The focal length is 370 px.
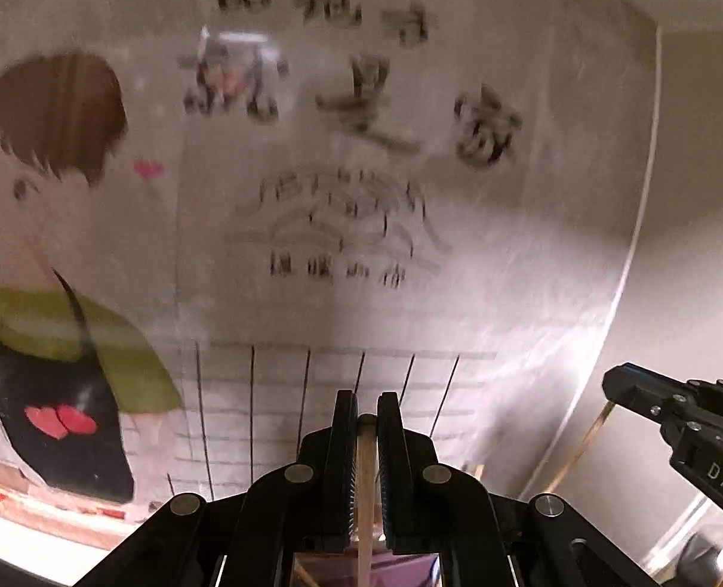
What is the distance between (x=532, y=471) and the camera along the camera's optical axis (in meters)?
0.400

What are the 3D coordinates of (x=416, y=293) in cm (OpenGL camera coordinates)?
(4.0, 0.0, -26.4)

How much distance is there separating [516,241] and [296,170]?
0.172m

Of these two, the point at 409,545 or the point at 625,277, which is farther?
the point at 625,277

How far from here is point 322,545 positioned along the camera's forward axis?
62 mm

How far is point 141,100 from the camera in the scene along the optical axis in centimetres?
17.4

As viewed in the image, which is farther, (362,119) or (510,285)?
(510,285)

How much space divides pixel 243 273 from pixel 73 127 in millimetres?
160

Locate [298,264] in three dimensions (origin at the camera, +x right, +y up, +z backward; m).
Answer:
(-0.041, 0.019, -0.237)

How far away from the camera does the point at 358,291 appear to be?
25.4cm

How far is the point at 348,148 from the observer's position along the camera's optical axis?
217 mm

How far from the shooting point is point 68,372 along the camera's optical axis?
0.222 meters

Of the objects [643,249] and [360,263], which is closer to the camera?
[360,263]

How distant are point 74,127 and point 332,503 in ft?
0.842

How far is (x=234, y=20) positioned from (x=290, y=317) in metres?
0.203

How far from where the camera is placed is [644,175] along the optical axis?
276 mm

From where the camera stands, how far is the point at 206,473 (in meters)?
0.285

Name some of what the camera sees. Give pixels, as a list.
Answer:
- chopstick [364,552]
